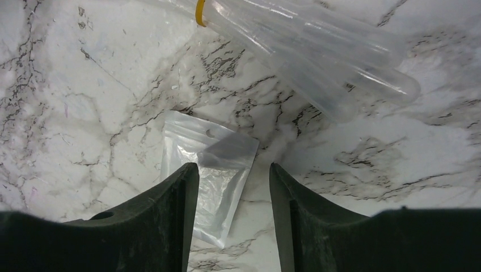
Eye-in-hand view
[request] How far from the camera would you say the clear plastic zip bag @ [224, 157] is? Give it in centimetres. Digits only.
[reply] 15.7
